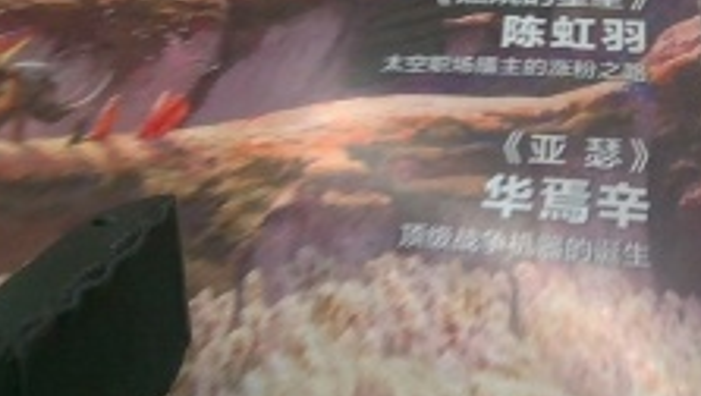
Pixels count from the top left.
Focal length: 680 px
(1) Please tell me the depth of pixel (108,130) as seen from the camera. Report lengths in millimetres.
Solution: ~117 mm
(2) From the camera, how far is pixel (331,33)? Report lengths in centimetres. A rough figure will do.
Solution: ~12 cm
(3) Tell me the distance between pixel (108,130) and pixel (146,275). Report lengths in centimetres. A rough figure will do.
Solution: ~4 cm
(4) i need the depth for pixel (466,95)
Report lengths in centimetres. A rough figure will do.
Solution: ~10 cm
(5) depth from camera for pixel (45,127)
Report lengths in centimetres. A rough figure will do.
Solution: ~12 cm
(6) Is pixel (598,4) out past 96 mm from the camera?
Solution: yes
